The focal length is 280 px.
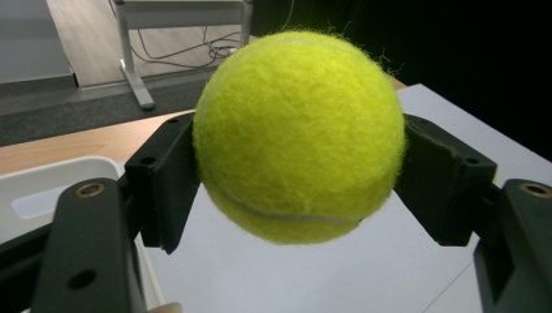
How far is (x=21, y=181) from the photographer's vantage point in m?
0.190

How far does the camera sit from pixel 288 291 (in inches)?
10.03

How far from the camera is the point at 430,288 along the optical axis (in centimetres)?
28.0

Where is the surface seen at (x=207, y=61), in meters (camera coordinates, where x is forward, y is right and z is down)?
(2.065, -0.500, -0.693)

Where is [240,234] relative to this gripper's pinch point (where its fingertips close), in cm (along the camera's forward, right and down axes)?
(18.2, -4.1, 8.4)

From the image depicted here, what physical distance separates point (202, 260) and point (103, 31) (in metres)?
2.448

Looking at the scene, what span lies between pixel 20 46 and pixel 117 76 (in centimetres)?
45.5

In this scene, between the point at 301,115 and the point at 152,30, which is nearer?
the point at 301,115

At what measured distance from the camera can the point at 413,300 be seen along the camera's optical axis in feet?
0.878

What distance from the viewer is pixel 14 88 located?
1.407 metres

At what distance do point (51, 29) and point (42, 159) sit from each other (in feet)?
4.691

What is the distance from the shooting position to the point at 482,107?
1.038 metres

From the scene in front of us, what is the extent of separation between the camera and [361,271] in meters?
0.280

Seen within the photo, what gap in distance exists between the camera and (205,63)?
204.7 centimetres

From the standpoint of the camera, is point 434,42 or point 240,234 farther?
point 434,42

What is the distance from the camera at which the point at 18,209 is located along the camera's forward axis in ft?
0.867

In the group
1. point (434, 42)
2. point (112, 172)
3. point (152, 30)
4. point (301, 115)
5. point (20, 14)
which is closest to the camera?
point (301, 115)

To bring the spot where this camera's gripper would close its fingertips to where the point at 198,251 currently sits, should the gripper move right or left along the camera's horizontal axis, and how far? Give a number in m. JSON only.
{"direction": "left", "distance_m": 0.079}

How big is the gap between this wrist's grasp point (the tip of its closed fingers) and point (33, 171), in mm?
190

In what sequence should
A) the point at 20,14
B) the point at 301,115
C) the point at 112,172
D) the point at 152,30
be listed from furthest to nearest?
the point at 152,30 → the point at 20,14 → the point at 112,172 → the point at 301,115

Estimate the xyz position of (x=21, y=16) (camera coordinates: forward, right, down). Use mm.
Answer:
(1268, -1147, -632)

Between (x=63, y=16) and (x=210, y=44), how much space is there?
3.750ft

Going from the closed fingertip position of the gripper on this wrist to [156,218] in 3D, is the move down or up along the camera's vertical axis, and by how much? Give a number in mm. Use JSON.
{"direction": "down", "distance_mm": 22}

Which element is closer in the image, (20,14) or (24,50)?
(20,14)

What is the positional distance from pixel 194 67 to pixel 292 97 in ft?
6.794

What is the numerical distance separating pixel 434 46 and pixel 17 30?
185.6 cm

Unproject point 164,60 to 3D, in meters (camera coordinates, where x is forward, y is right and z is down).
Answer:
(1.962, -0.776, -0.669)
